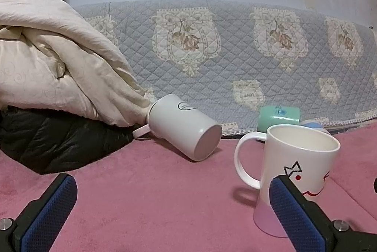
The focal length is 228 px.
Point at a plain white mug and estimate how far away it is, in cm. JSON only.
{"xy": [183, 127], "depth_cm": 36.5}
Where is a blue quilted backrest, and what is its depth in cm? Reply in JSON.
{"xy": [246, 47], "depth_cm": 61.0}
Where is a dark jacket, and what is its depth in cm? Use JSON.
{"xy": [50, 140], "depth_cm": 31.1}
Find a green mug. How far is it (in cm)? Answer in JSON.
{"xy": [277, 118], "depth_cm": 43.2}
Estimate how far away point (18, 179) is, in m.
0.281
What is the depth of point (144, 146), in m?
0.422
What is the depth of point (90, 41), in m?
0.384
